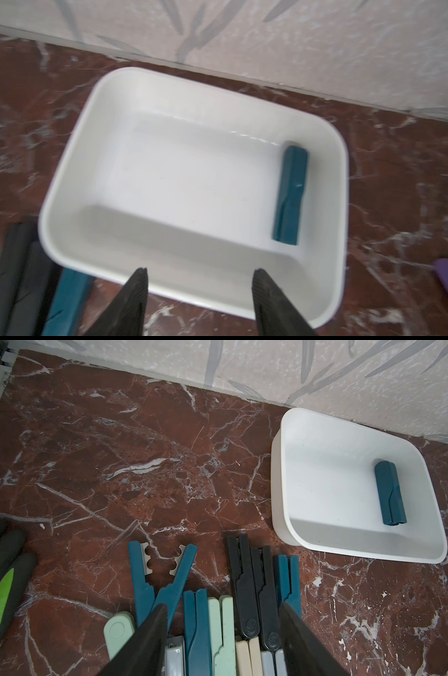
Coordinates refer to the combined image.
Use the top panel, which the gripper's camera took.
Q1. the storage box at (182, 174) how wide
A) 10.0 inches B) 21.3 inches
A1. A

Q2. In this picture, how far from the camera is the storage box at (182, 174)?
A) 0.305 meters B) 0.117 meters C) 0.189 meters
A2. A

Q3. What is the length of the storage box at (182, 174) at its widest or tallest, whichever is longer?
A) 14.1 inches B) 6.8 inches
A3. A

